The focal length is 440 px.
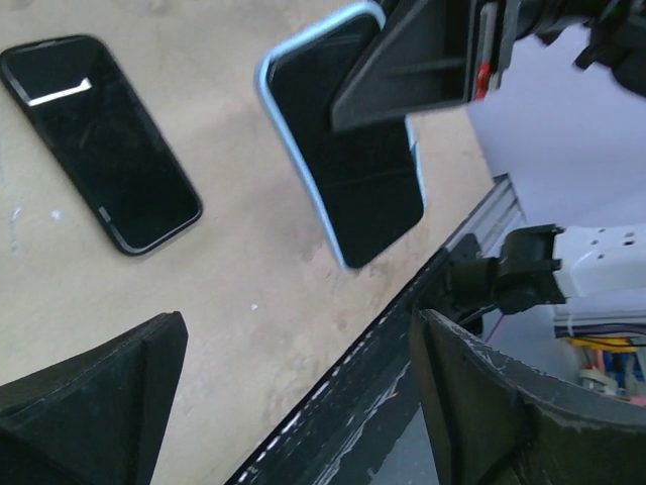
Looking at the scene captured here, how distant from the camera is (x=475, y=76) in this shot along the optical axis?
0.233 metres

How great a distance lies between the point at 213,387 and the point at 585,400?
12.04 inches

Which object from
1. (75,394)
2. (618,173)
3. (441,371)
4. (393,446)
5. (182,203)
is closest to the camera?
(75,394)

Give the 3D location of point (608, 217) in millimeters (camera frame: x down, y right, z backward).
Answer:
(-40, 464, -702)

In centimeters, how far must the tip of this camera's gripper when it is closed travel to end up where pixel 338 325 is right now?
29.6

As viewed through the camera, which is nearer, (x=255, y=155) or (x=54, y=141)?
(x=54, y=141)

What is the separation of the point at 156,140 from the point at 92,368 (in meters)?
0.267

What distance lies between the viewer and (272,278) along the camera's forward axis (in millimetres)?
391

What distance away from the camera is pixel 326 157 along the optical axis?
23.4 centimetres

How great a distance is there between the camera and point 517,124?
2.340ft

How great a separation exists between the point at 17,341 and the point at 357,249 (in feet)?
0.697

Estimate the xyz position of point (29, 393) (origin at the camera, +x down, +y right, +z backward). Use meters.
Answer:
(0.027, -0.053, -0.077)

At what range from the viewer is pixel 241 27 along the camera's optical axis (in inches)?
16.31

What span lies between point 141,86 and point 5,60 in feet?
0.295

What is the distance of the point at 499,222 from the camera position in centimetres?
71.8

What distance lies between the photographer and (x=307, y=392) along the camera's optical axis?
1.300ft

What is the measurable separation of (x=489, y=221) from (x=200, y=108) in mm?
501

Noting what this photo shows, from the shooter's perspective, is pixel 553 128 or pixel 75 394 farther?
pixel 553 128

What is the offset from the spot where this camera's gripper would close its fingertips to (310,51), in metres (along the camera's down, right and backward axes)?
(-0.116, 0.002, -0.056)

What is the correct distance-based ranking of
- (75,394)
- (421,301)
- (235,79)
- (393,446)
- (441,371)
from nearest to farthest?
(75,394) < (441,371) < (235,79) < (393,446) < (421,301)

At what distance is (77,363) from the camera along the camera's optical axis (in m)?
0.095

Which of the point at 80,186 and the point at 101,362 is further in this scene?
the point at 80,186

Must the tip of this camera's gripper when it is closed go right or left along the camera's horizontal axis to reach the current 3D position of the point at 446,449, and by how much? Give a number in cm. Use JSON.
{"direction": "right", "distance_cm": 4.0}

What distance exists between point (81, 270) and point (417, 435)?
15.14 inches

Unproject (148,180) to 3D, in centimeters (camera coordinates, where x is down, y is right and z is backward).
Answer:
(-4.5, -12.7, -31.6)

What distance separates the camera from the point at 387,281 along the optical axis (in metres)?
0.502

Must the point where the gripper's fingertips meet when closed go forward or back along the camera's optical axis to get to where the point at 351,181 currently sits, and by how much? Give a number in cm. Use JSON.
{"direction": "forward", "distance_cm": 10.3}
